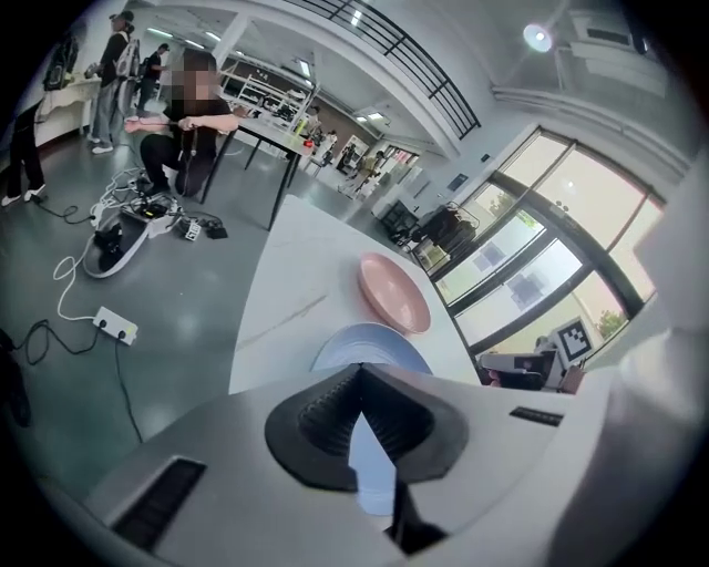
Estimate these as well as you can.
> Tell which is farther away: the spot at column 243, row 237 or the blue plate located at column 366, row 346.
The spot at column 243, row 237
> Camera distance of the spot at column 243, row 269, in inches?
Around 40.3 inches
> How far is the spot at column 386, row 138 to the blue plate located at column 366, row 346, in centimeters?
Around 697.9 centimeters
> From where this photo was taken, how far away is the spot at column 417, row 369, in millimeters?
Around 273 millimeters
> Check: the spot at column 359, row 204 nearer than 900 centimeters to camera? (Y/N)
Y
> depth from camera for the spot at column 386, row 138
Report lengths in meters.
Around 4.833 meters
